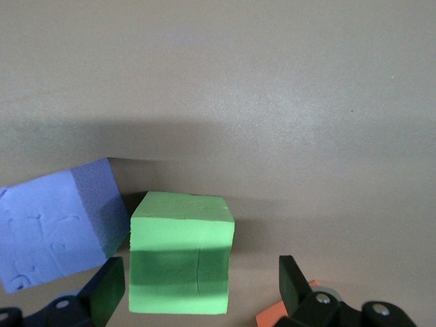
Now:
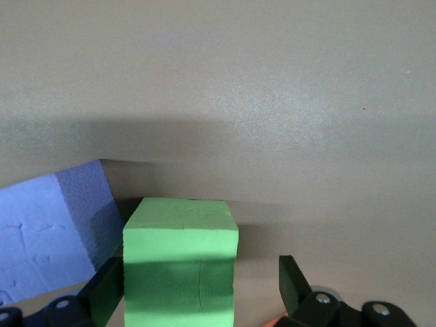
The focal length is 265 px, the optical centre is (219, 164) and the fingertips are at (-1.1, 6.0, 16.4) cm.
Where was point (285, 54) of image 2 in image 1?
[279, 60]
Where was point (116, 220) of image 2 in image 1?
[122, 213]
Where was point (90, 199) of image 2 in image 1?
[100, 194]
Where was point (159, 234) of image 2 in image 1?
[163, 223]
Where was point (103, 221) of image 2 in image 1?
[111, 213]
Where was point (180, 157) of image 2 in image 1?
[182, 156]
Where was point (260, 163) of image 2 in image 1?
[256, 161]
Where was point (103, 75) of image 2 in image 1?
[110, 80]
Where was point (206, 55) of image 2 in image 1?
[205, 61]
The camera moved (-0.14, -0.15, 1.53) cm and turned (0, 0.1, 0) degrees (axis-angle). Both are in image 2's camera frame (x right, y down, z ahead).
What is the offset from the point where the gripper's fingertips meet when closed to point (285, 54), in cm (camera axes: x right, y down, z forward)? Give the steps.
Same point in image 1: (279, 60)
Lens distortion: small
With the camera's turn undone = (279, 60) rotated by (0, -0.1, 0) degrees = (279, 60)
Shift in x = 279 - 285 = -6 px, too small to triangulate
Estimated depth ≈ 18.3 cm
Right of the camera = (x - centre x) × depth / focal length = (285 - 219) × 18.3 / 265 = 4.6 cm
Down from the camera = (y - centre y) × depth / focal length = (54 - 164) × 18.3 / 265 = -7.6 cm
Offset = (right, down, depth) - fingertips = (4.6, -7.6, 18.3) - (-1.1, 6.0, 16.4) = (5.7, -13.6, 1.9) cm
Between the fingers? no
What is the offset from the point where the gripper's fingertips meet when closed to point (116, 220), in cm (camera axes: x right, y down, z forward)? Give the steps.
Same point in image 1: (122, 213)
Lens distortion: small
With the camera's turn undone = (122, 213) rotated by (0, -0.1, 0) degrees = (121, 213)
Shift in y = 213 - 220 = -7 px, too small to triangulate
Estimated depth ≈ 18.2 cm
Right of the camera = (x - centre x) × depth / focal length = (116 - 219) × 18.2 / 265 = -7.1 cm
Down from the camera = (y - centre y) × depth / focal length = (220 - 164) × 18.2 / 265 = 3.8 cm
Offset = (right, down, depth) - fingertips = (-7.1, 3.8, 18.2) - (-1.1, 6.0, 16.4) = (-6.0, -2.2, 1.8) cm
Between the fingers? no
